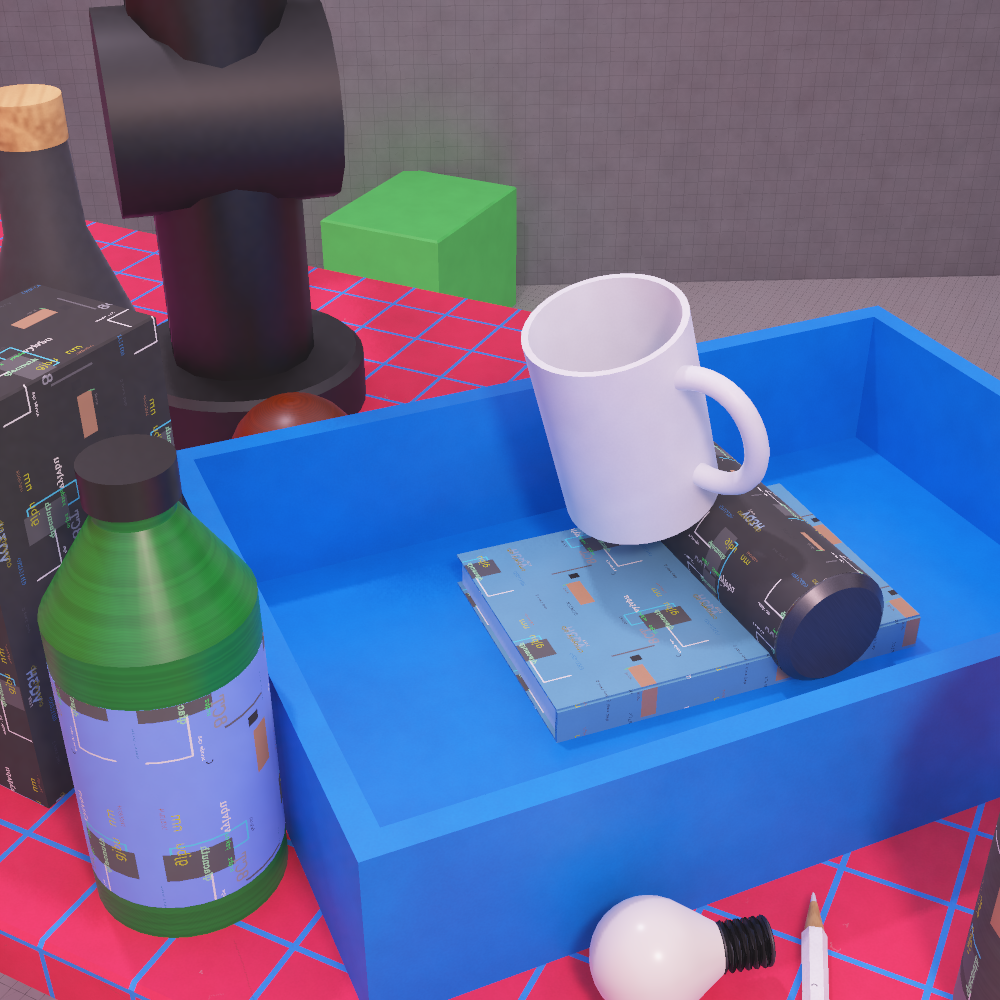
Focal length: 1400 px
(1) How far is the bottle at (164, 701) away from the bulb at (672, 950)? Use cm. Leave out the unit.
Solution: 17
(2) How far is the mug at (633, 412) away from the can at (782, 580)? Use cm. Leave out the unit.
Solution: 9
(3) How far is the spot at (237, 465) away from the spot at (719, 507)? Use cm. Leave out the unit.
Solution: 21
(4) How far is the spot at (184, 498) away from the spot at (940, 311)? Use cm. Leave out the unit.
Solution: 268
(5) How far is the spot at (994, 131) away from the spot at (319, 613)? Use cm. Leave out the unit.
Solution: 275
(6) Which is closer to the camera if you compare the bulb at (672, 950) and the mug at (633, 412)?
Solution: bulb
